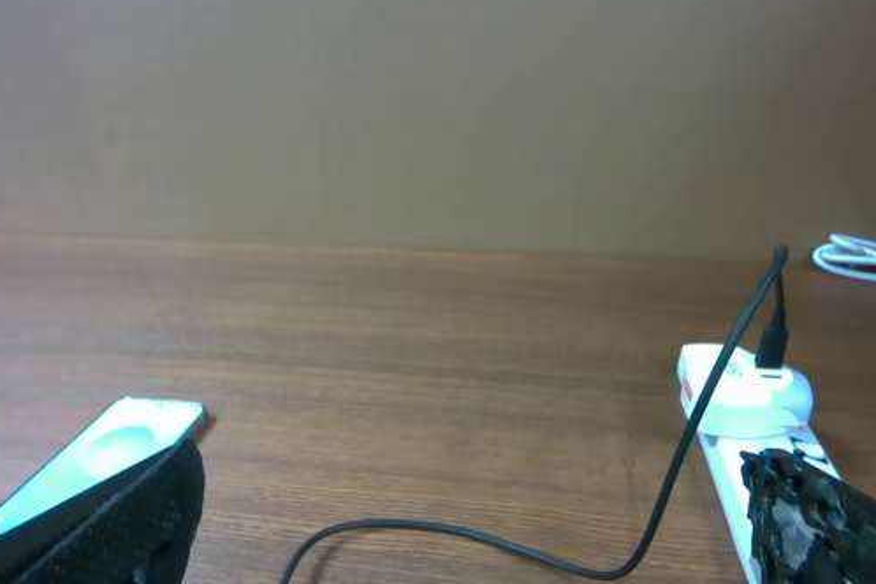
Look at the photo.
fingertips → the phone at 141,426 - 0.356 m
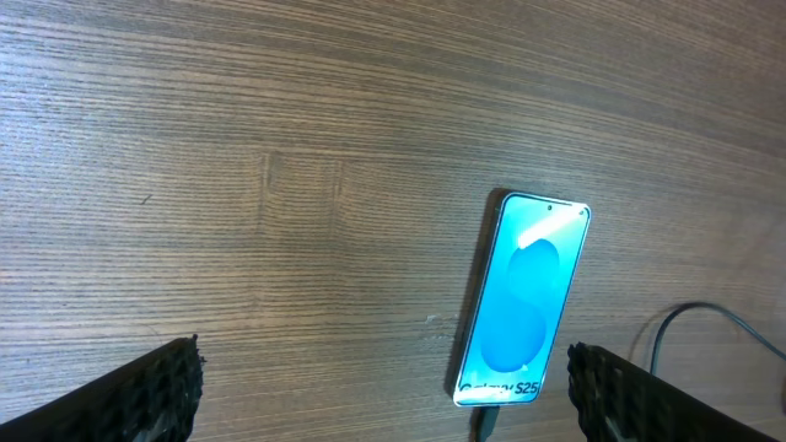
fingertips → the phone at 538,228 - 0.184 m
